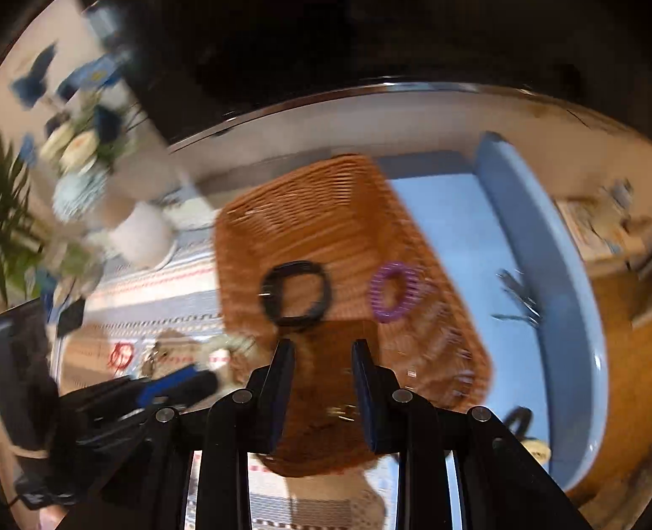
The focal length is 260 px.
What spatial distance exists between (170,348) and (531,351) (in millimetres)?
434

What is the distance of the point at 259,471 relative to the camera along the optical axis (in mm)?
198

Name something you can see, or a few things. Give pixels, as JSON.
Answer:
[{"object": "black band", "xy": [296, 293]}]

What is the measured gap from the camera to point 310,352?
0.24 m

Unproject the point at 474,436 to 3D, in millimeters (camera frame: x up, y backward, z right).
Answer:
(-48, -53, 43)

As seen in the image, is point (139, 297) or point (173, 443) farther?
point (139, 297)

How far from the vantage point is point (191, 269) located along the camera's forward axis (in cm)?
34.5

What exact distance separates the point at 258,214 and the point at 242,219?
21 millimetres

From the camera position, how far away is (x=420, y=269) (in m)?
0.21

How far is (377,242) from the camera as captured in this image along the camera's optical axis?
269 millimetres

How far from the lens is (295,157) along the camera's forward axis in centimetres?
35.7

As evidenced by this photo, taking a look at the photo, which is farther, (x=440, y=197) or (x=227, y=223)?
(x=440, y=197)

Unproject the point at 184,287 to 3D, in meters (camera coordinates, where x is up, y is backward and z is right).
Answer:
(-0.030, -0.333, -0.203)

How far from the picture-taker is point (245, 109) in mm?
191

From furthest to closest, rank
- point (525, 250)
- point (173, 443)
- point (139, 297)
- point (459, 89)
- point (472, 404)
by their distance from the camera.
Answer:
point (139, 297) → point (525, 250) → point (459, 89) → point (472, 404) → point (173, 443)

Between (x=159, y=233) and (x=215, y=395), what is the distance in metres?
0.28

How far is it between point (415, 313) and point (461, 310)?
5.1 centimetres

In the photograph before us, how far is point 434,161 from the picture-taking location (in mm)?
343
